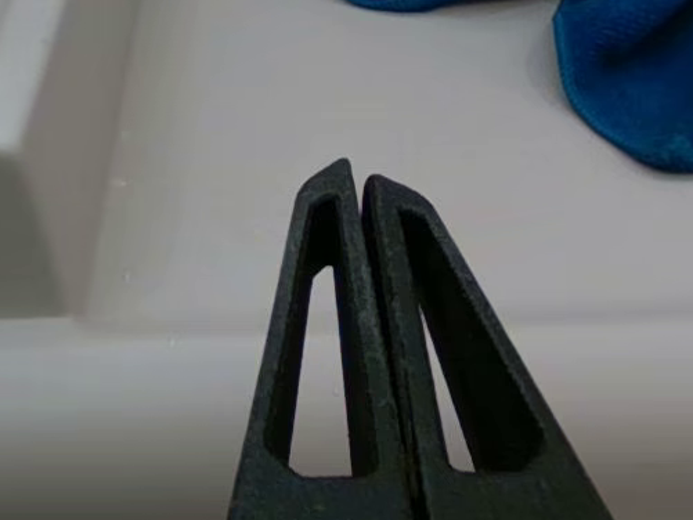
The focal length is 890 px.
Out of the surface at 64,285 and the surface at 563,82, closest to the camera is the surface at 64,285.
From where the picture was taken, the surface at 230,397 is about 20.9 cm away.
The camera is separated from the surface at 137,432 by 20.6 cm.
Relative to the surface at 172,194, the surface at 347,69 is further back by 5.0 cm.
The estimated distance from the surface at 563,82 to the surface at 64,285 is 18.3 cm.
